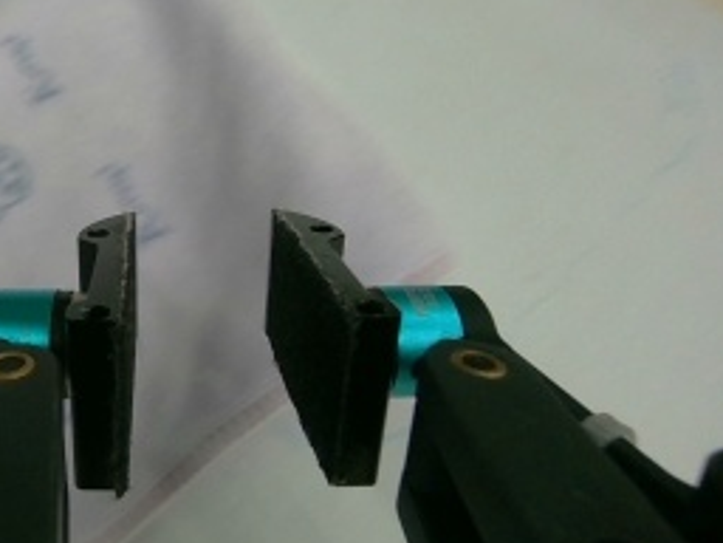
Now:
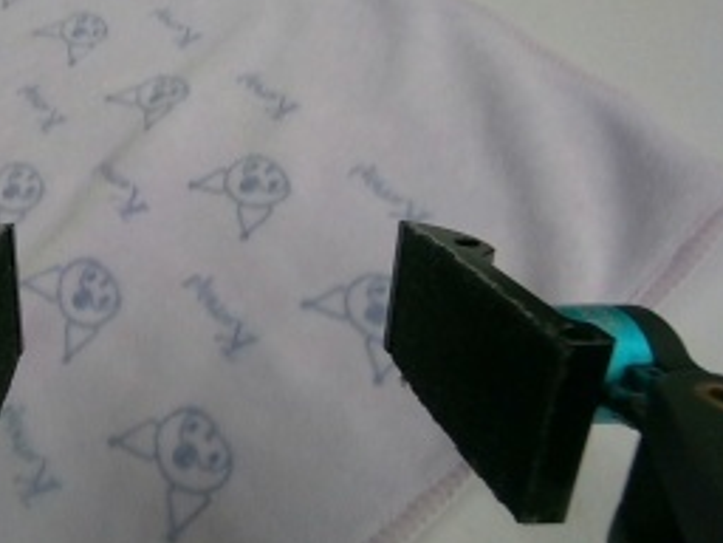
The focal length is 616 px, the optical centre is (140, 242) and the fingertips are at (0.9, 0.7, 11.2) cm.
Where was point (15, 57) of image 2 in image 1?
out of view
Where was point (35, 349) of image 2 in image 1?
out of view
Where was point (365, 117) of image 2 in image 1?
[129, 110]
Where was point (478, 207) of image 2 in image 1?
[211, 220]
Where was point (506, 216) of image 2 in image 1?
[230, 231]
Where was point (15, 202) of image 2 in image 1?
out of view
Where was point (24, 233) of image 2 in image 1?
out of view
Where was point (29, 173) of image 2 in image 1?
out of view
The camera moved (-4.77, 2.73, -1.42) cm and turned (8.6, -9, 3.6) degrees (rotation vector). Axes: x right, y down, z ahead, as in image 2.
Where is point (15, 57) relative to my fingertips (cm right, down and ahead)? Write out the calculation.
Match in image 1: out of view, so can't triangulate
Depth by eye ~ 23.6 cm
Right of the camera = (x - centre x) * depth / focal length = (15 - 140) * 23.6 / 616 = -4.8 cm
Down from the camera = (y - centre y) * depth / focal length = (57 - 242) * 23.6 / 616 = -7.1 cm
From the fingertips = (right, down, depth) - fingertips = (-4.8, -7.1, 23.6) - (0.9, 0.7, 11.2) = (-5.7, -7.8, 12.4) cm
Between the fingers? no
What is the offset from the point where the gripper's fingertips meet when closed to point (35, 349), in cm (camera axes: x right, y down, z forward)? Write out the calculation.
Match in image 1: out of view, so can't triangulate
Depth by eye ~ 16.5 cm
Right of the camera = (x - centre x) * depth / focal length = (35 - 140) * 16.5 / 616 = -2.8 cm
Down from the camera = (y - centre y) * depth / focal length = (349 - 242) * 16.5 / 616 = 2.9 cm
From the fingertips = (right, down, depth) - fingertips = (-2.8, 2.9, 16.5) - (0.9, 0.7, 11.2) = (-3.7, 2.2, 5.3) cm
Between the fingers? no
